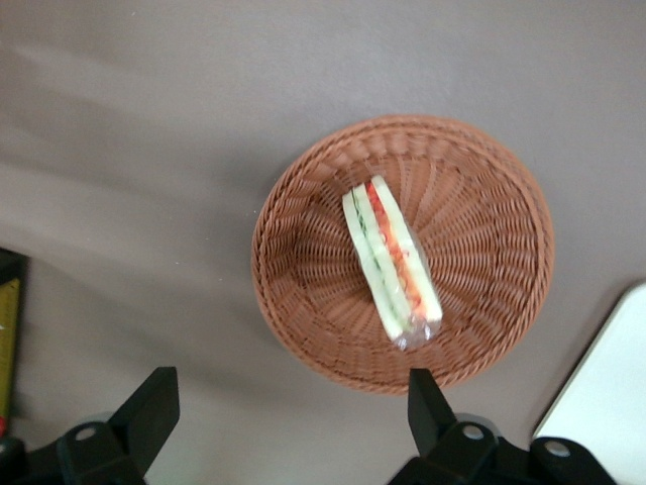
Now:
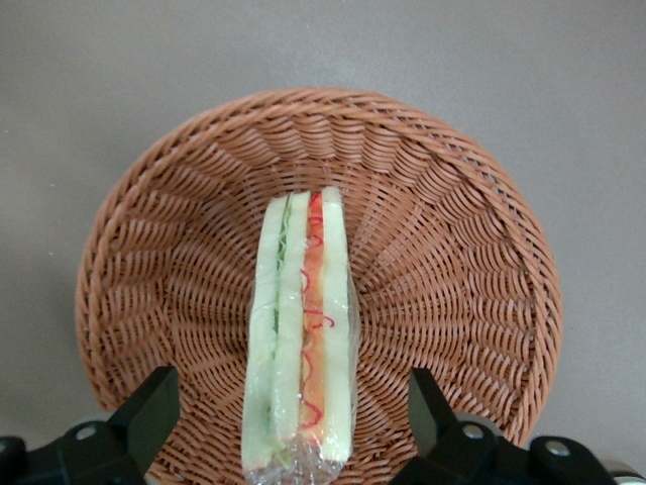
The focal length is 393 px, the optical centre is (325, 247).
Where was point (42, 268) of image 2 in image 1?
[219, 289]
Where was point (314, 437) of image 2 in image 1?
[420, 311]
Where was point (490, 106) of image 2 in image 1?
[456, 82]
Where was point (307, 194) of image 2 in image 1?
[363, 185]
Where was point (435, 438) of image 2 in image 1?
on the gripper
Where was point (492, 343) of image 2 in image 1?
[510, 231]
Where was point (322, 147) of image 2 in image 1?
[360, 153]
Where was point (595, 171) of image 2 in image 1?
[542, 94]
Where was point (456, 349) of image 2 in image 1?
[490, 246]
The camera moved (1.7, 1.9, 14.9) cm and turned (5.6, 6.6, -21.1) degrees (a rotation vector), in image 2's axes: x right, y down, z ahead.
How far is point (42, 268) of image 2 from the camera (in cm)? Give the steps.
In image 1: (219, 289)
Lens distortion: small
With the camera's turn undone = (219, 289) rotated by (-5.6, -6.6, 21.1) degrees = (152, 278)
Shift in x = 152 − 42 = 110 px
Pixels from centre = 152 − 325 = -173 px
Depth = (focal length × move right − pixels from centre × move ahead) / shift = (393 × 1.7 − (-173) × 14.9) / 110 = (668.1 − (-2577.7)) / 110 = 3245.8 / 110 = 29.5 cm
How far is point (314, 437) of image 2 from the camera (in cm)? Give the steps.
In image 1: (420, 311)
Lens distortion: small
With the camera's turn undone = (420, 311) rotated by (-5.6, -6.6, 21.1) degrees = (339, 371)
Shift in y = 371 − 437 = -66 px
Pixels from centre = 371 − 247 = 124 px
Depth = (focal length × move down − pixels from centre × move ahead) / shift = (393 × 1.9 − 124 × 14.9) / (-66) = (746.7 − 1847.6) / (-66) = -1100.9 / (-66) = 16.7 cm
